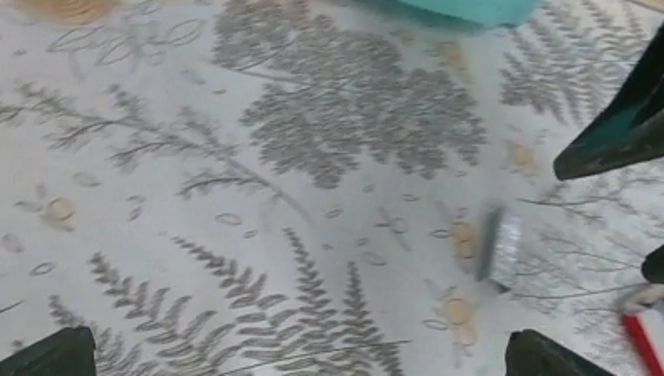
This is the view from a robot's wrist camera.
The distance from the camera to the surface at column 609, row 9 comes out to 432 mm.
By my estimate, the surface at column 554, row 274 is 321 mm from the camera.
Looking through the camera, the surface at column 592, row 93 is about 390 mm away.
Of the surface at column 259, row 31 and the surface at column 74, row 311, the one with the larger depth is the surface at column 259, row 31.
